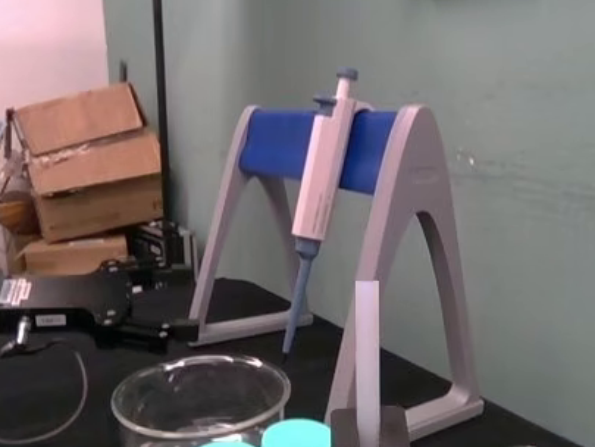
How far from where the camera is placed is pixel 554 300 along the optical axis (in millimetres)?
764

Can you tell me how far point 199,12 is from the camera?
1656 mm

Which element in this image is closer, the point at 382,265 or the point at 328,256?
the point at 382,265

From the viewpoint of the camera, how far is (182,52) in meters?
1.797

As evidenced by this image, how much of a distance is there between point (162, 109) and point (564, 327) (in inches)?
35.00

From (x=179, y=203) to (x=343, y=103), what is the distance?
154.8 cm

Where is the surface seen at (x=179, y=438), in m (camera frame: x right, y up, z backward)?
(-0.054, -0.099, -0.270)

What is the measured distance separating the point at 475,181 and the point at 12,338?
651 mm

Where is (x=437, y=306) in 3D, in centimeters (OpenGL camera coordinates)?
(23.3, -13.9, -95.5)

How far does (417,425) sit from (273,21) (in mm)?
1053

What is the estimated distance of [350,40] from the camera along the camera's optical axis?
108.2cm

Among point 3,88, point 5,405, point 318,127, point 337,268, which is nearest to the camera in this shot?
point 318,127

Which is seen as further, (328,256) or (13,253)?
(13,253)

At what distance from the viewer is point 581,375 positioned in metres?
0.742

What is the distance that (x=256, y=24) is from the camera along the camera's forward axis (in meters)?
1.386

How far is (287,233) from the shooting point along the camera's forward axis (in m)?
0.720

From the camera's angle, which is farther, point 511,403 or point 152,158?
point 152,158

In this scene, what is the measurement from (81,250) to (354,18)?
45.35 inches

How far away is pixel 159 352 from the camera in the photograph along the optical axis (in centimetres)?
44.7

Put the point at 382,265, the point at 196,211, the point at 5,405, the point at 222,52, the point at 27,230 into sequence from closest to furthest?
the point at 382,265, the point at 5,405, the point at 222,52, the point at 196,211, the point at 27,230

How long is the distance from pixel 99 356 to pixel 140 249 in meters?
1.309

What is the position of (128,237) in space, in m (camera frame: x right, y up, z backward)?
(-0.566, -0.047, -1.984)

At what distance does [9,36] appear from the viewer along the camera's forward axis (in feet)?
8.102
